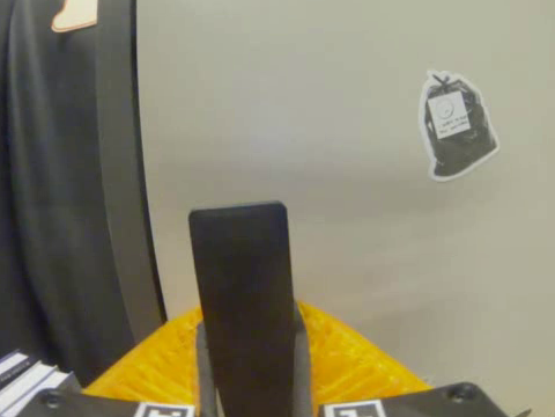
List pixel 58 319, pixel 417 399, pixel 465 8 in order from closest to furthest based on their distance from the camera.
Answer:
pixel 417 399, pixel 465 8, pixel 58 319

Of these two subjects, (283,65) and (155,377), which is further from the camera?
(283,65)

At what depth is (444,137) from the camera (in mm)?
140

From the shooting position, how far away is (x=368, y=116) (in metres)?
0.137

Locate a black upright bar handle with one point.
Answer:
(239, 263)

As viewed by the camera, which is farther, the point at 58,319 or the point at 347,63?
the point at 58,319

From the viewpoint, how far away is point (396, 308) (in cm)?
15.5

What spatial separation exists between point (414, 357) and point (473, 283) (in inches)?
1.92

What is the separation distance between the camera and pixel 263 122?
134 millimetres

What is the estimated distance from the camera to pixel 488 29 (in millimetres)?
132

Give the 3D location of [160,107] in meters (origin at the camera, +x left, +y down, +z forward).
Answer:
(0.043, -0.041, 0.129)

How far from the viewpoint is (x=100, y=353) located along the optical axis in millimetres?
535

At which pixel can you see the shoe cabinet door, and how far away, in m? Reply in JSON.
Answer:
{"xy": [367, 43], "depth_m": 0.131}

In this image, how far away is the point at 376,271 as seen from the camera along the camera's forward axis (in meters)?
0.150

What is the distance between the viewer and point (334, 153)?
0.455 feet

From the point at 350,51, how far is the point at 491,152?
0.078 m

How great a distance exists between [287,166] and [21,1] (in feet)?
2.717

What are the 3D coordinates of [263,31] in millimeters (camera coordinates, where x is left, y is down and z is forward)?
(5, -75, 128)

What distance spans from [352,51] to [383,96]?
23 millimetres
